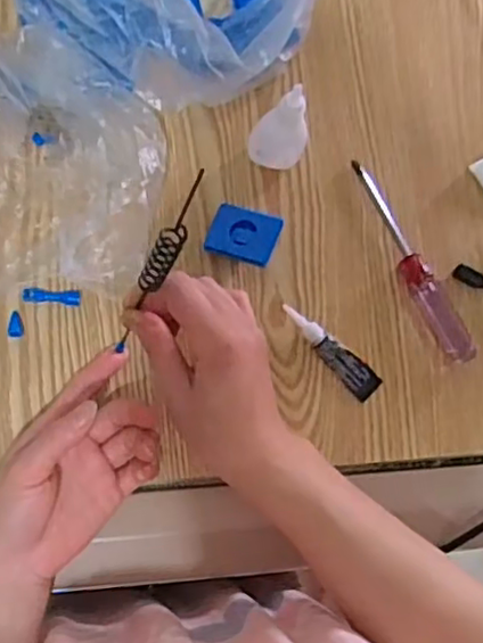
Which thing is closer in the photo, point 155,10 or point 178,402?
point 178,402

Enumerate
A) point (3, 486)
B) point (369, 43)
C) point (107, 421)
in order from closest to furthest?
point (3, 486), point (107, 421), point (369, 43)

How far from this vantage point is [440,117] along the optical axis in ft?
1.800

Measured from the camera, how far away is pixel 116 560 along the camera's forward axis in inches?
17.83

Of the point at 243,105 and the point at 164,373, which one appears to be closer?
the point at 164,373

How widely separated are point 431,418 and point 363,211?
14.6cm

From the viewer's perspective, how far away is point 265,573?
1.673 feet

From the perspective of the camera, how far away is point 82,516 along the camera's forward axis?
16.43 inches

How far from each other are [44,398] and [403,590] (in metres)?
0.244

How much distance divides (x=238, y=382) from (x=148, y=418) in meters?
0.066

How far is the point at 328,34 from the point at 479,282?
20.0 cm

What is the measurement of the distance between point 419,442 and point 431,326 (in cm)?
7.8

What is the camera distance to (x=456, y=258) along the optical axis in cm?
52.0

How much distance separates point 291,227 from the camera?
20.11 inches

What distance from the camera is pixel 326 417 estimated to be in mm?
481

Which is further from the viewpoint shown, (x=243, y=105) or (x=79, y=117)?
(x=243, y=105)

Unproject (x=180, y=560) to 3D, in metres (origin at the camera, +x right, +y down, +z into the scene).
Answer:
(-0.041, 0.163, 0.472)

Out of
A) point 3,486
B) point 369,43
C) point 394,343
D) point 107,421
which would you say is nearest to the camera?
point 3,486

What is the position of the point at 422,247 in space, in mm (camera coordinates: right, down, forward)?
(119, -45, 520)

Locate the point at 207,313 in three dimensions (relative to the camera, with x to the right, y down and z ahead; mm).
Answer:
(-19, -2, 383)

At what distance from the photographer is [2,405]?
446 millimetres

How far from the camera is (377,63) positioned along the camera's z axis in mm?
551

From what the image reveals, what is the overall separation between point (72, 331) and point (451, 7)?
1.160 feet
